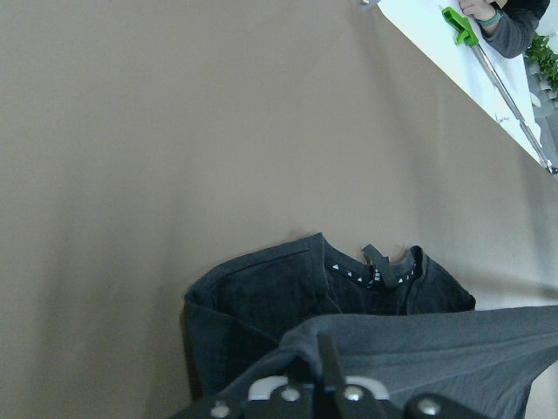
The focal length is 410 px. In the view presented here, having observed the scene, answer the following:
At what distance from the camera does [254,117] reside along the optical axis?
0.36m

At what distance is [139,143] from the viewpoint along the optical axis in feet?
0.89

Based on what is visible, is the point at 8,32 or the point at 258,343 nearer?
the point at 8,32

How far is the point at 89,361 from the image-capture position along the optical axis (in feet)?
0.69

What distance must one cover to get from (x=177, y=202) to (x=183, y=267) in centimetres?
4.5

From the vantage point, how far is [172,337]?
24.7 cm

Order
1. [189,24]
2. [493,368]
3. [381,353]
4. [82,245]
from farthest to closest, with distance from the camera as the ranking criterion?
[189,24]
[493,368]
[82,245]
[381,353]

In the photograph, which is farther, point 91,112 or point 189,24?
point 189,24

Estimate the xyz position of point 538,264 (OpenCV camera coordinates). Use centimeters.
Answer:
(53.4, 11.0, 83.4)

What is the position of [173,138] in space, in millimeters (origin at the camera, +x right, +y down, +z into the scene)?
(-77, -53, 293)

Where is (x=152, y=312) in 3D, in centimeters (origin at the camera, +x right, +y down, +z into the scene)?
(-7.6, 6.1, 24.2)

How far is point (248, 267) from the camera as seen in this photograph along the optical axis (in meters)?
0.30

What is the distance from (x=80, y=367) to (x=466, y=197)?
0.61 m

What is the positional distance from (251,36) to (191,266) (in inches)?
9.43

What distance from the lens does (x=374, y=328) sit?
20.4 centimetres

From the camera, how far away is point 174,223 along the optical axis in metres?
0.27

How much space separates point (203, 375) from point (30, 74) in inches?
8.19

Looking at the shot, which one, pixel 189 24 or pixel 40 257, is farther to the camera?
pixel 189 24

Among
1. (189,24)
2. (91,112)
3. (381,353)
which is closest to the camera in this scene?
(381,353)

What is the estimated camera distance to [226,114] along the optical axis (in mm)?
337

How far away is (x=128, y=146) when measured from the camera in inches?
10.50

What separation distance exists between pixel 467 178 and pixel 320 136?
1.247ft

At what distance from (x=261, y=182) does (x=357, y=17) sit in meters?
0.32
